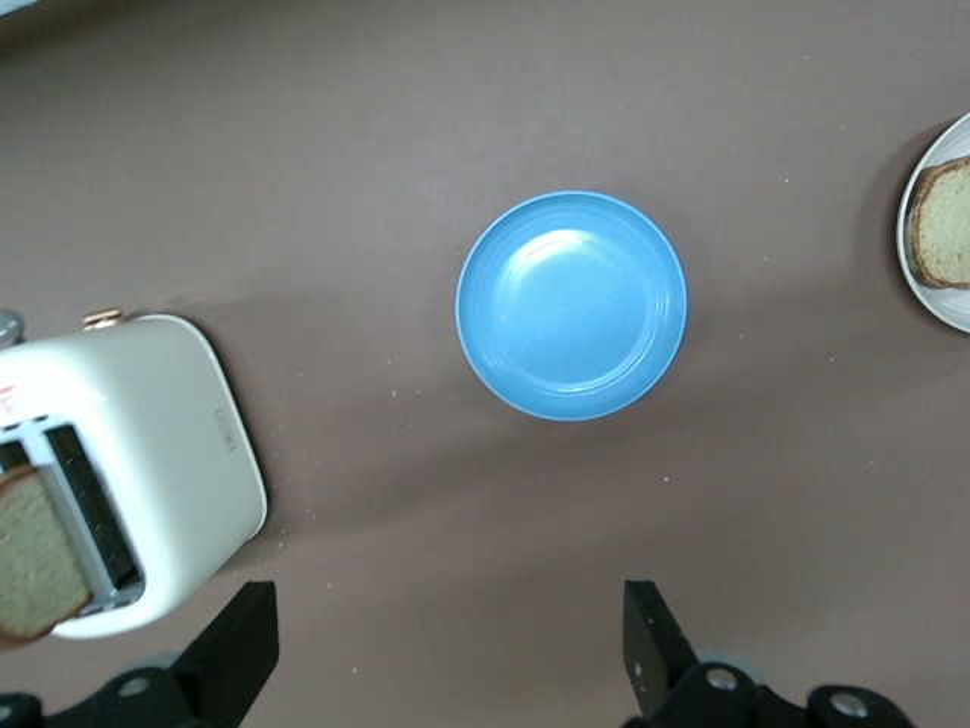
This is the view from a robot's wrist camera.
Q1. Is the toaster in the direction the gripper goes when it moves left in the camera image?
A1. Yes.

Q2. Camera's-eye view: which sideways move, right or left, would carry the gripper clear of the toaster?
A2. Right.

